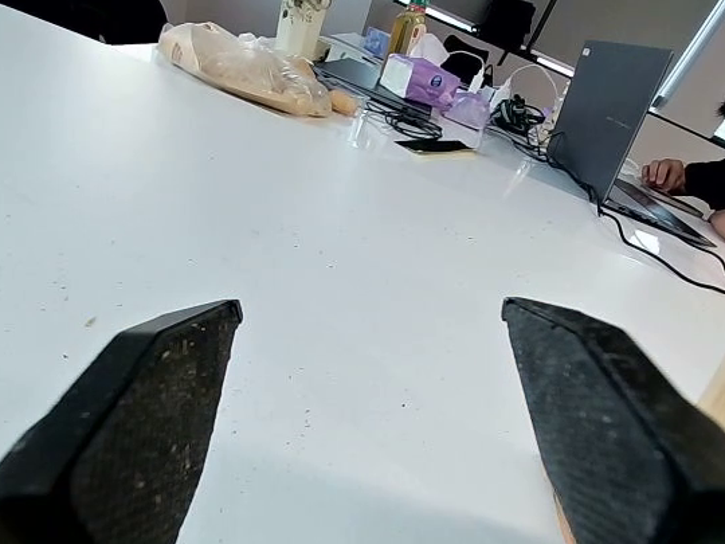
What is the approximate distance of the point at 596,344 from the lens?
66mm

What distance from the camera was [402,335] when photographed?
224mm

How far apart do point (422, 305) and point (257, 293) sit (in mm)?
104

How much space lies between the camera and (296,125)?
47.6 centimetres

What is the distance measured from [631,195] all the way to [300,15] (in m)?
0.724

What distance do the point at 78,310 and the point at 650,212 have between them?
0.883 meters

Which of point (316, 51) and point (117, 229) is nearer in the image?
point (117, 229)

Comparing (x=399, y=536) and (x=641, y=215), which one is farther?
(x=641, y=215)

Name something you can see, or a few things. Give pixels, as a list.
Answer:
- laptop [611, 104]

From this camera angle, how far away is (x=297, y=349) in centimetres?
18.8

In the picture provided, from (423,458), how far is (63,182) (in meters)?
0.239

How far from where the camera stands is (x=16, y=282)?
164 millimetres

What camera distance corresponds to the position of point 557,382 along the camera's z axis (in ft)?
0.240

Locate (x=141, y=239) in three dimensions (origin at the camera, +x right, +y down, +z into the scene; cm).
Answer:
(-11.6, -1.7, 21.4)

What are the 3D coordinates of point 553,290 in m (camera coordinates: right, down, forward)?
(0.163, 0.016, 0.348)

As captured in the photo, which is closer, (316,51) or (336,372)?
(336,372)

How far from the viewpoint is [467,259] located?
339mm

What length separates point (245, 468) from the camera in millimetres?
135
